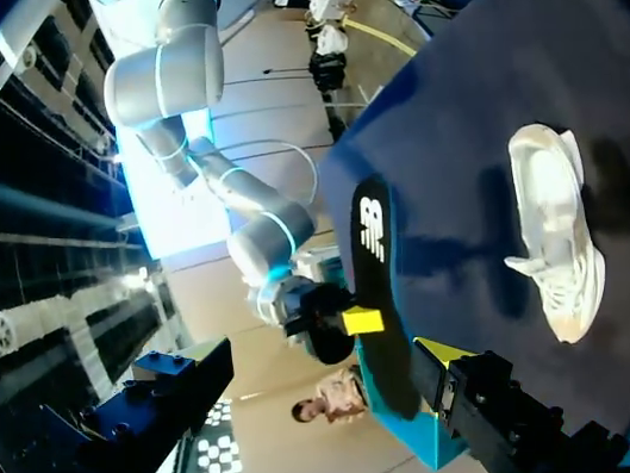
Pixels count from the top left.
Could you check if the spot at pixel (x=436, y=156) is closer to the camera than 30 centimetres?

No

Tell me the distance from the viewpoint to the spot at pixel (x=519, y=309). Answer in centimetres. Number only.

31.0

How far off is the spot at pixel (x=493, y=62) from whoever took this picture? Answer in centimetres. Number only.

24.6

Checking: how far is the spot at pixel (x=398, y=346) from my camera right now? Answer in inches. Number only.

8.2

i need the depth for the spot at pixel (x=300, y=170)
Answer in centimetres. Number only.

225.6

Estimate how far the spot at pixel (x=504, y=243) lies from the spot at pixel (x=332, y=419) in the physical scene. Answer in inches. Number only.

77.8

